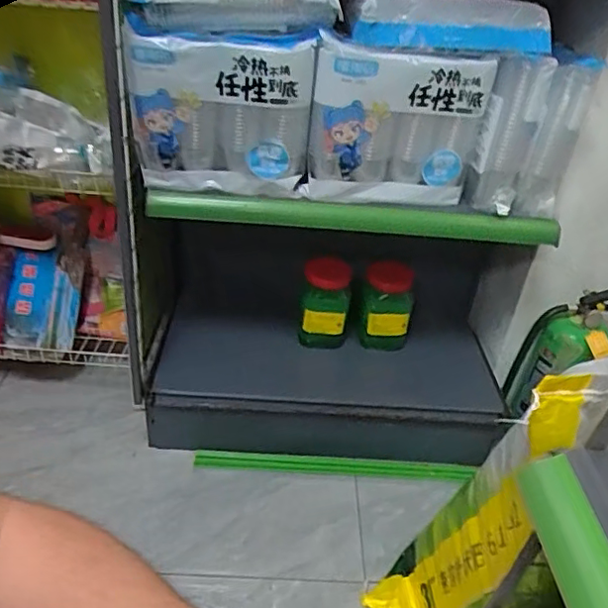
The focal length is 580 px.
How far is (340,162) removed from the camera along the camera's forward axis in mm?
880

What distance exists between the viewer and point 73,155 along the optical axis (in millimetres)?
969

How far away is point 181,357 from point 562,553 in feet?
3.054

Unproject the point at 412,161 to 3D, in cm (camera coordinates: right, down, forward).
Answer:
(17.7, -23.2, 94.4)

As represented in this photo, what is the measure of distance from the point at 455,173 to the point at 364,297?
31.8 centimetres

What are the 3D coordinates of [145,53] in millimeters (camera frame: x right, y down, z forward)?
(-204, -322, 743)

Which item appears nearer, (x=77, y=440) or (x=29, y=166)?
(x=29, y=166)

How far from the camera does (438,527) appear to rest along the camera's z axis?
886 millimetres

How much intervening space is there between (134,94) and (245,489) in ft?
2.343

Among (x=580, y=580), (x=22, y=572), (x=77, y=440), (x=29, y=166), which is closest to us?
(x=22, y=572)

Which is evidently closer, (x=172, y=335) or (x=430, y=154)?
(x=430, y=154)

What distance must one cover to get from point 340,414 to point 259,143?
1.712ft

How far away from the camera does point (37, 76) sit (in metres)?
0.997

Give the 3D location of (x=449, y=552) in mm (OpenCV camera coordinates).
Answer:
(204, 348, 817)

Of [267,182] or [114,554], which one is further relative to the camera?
[267,182]

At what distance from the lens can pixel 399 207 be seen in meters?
0.944

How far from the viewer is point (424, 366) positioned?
4.002 feet

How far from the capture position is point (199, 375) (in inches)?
48.20

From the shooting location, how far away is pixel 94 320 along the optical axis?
122.7 cm

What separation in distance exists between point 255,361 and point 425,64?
2.202 feet

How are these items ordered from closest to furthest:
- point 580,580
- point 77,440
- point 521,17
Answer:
1. point 580,580
2. point 521,17
3. point 77,440

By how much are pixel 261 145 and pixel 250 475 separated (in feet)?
2.038

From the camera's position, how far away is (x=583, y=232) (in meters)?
1.056
